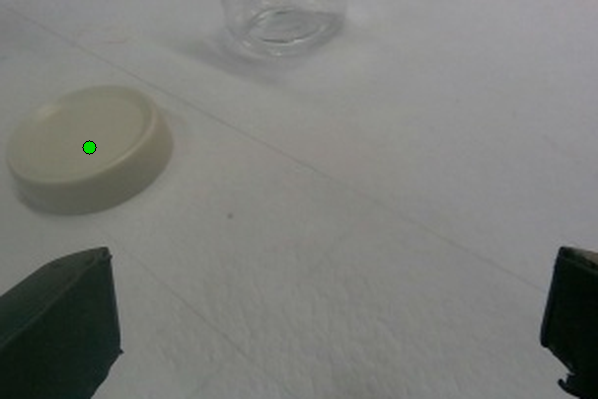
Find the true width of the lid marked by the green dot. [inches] approx. 3.1 inches
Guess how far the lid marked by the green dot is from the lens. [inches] approx. 8.6 inches
